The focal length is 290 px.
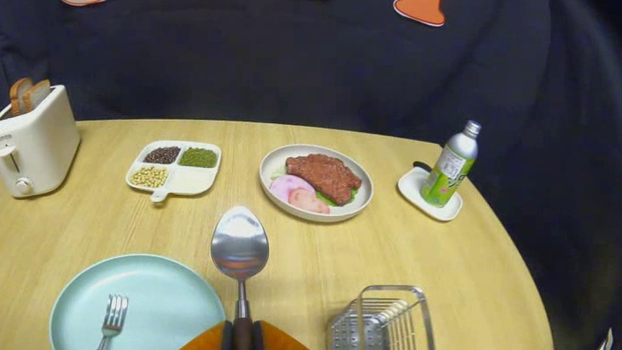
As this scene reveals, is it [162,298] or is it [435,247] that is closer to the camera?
[162,298]

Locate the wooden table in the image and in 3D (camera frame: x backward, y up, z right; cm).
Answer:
(4, 265), at (-21.9, -13.7, -42.6)

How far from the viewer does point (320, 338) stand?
0.922 feet

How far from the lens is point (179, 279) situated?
296mm

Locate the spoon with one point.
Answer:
[239,245]

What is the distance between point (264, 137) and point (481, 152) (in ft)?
2.621

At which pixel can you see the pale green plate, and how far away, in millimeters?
(151, 296), 269 millimeters

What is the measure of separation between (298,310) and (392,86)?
0.712 metres

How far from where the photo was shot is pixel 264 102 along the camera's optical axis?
0.764m

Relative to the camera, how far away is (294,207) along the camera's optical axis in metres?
0.433

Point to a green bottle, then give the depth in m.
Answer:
(450, 165), 0.482 m

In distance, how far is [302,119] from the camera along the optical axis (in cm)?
81.3

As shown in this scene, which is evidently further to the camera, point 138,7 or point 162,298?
point 138,7

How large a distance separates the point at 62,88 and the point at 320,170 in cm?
54.0

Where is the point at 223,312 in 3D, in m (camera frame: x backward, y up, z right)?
(-0.259, -0.162, -0.084)

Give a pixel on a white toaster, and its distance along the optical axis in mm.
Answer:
[30, 140], 294 mm

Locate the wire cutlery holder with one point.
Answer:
[382,332]

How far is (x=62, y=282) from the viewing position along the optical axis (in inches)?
9.63

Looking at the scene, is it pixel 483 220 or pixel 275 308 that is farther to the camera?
pixel 483 220

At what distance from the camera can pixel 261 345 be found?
0.102 m

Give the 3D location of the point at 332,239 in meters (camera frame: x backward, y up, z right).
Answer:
(-0.423, -0.108, 0.033)

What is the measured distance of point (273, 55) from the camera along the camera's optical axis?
2.243 feet

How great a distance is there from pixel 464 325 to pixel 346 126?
0.667 m
